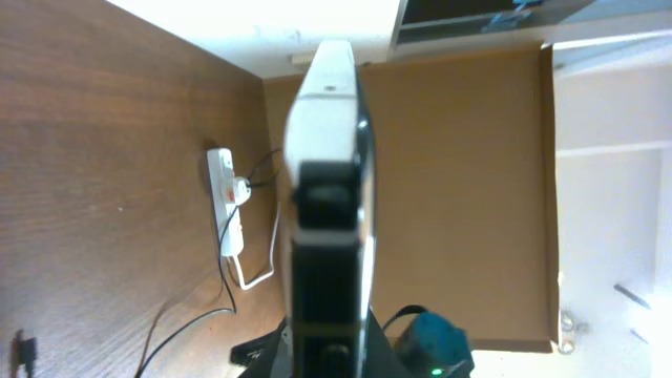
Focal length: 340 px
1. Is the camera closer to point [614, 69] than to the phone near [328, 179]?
nope
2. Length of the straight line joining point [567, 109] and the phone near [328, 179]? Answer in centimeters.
approx. 290 cm
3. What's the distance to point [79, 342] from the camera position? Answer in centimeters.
approx. 33 cm
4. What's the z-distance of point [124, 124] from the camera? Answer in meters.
approx. 0.42 m
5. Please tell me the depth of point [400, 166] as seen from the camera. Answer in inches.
approx. 38 in
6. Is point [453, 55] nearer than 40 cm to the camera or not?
nope
